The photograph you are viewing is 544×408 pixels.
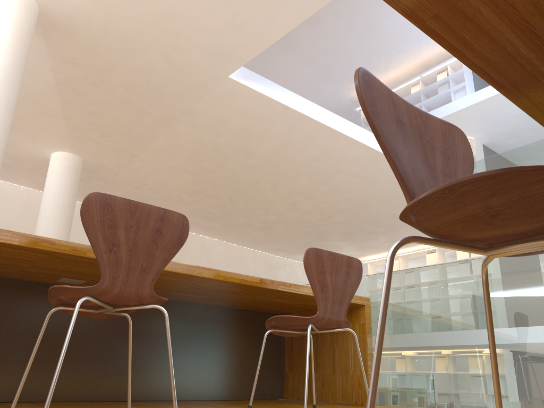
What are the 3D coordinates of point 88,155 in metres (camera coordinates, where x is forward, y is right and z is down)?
(6.64, -2.59, -0.68)

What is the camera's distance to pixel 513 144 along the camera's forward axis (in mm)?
9689

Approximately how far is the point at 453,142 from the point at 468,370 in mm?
1808

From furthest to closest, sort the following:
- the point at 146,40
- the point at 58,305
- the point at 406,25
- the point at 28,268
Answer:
the point at 406,25 > the point at 146,40 > the point at 28,268 > the point at 58,305

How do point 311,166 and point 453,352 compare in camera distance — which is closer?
point 453,352

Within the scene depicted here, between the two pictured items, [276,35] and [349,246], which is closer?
[276,35]

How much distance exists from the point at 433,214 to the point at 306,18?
3989 mm

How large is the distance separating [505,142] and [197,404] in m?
9.16

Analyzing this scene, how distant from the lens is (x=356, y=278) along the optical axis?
2.25 m

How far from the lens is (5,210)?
7446 millimetres

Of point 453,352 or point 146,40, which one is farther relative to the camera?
point 146,40

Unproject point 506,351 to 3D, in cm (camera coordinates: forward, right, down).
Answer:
(231, 115, 72)

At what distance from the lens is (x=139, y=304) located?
1.60 meters

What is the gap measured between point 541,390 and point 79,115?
5.35m

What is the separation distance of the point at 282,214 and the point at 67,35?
4.96m

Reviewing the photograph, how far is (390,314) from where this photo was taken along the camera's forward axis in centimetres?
282

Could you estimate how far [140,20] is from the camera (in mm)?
4261

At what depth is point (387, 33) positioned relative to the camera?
32.7 ft

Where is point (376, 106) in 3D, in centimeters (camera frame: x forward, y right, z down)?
(85, 19, -18)

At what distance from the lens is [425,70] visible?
37.3 ft

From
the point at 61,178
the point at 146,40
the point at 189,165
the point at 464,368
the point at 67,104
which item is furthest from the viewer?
the point at 189,165

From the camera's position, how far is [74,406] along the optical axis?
2.02 m

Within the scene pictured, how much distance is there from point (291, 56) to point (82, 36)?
22.2 ft
